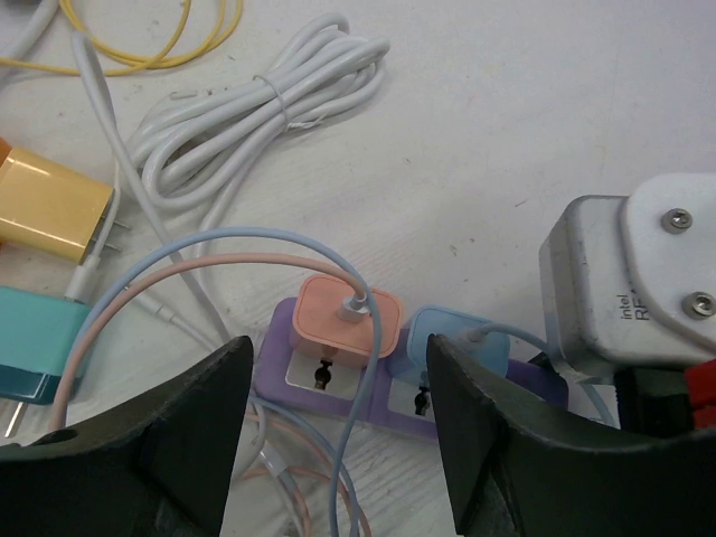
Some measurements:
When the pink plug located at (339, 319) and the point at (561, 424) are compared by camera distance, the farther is the pink plug located at (339, 319).
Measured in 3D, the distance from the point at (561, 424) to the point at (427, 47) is 30.3 cm.
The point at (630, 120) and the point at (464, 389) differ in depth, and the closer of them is the point at (464, 389).
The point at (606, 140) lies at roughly 32.7 cm from the camera.
